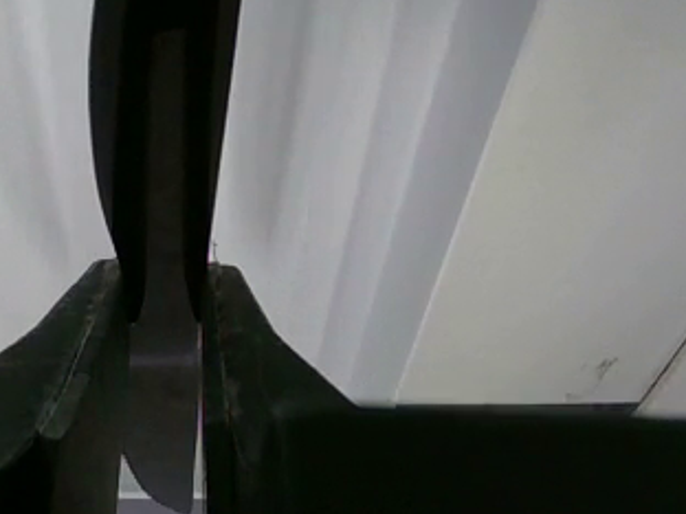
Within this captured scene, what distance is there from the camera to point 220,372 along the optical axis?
9.6 centimetres

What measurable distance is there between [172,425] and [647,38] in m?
0.183

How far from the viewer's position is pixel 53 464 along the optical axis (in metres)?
0.072

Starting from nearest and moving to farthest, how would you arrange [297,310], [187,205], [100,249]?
1. [187,205]
2. [100,249]
3. [297,310]

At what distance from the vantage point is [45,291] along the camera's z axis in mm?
306

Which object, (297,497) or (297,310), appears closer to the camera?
(297,497)

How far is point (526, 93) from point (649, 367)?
0.598 ft

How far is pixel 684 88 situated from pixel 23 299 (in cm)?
23.3

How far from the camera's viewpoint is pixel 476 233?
31.9cm

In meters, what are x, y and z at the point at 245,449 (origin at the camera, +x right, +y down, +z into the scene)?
(-0.008, 0.016, 0.072)

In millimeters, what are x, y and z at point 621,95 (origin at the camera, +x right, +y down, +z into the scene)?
(84, -50, 277)

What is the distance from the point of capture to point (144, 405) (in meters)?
0.151

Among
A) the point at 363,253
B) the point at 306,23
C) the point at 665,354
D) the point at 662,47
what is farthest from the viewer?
the point at 665,354

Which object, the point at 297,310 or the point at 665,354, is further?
the point at 665,354

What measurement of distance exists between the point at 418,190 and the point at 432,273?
2.7 centimetres

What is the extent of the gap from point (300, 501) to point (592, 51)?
24.5 centimetres

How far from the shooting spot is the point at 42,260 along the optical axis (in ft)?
0.962

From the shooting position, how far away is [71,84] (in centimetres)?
23.7

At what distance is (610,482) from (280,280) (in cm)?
28.7

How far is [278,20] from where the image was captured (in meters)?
0.232

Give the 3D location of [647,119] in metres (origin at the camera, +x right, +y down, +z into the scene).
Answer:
(0.094, -0.044, 0.286)

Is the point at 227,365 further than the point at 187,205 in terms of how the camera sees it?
No

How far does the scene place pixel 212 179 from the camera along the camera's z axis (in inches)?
4.54
